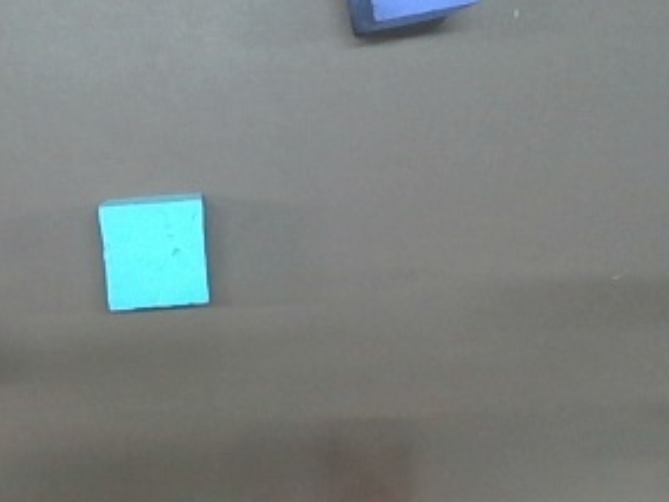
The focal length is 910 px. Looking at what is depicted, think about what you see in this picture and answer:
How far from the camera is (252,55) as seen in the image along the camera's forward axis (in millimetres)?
559

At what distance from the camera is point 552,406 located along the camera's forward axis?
624 millimetres

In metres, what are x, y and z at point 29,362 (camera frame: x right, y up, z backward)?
(-0.195, -0.071, -0.558)

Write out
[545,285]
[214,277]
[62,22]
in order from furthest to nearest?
[545,285], [214,277], [62,22]

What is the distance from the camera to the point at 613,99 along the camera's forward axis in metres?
0.60

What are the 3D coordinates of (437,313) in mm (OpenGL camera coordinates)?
(64, -41, -601)

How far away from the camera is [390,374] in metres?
0.60

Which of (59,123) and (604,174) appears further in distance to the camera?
(604,174)

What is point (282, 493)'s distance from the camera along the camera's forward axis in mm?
599

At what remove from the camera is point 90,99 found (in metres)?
0.55

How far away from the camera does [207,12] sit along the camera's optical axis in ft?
1.81

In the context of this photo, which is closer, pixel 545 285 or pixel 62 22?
pixel 62 22

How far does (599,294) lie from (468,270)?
0.288ft

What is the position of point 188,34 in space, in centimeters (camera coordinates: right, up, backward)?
(-8.8, 13.0, -55.1)

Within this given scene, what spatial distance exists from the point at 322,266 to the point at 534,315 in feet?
0.47

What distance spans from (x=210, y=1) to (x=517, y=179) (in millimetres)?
220

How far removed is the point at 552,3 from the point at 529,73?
43 millimetres

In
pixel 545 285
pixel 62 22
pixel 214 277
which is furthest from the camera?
pixel 545 285

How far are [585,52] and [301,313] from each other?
0.23 m

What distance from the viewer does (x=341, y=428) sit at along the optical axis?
0.60 metres

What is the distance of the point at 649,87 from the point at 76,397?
16.03 inches

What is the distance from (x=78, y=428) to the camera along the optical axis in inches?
22.40
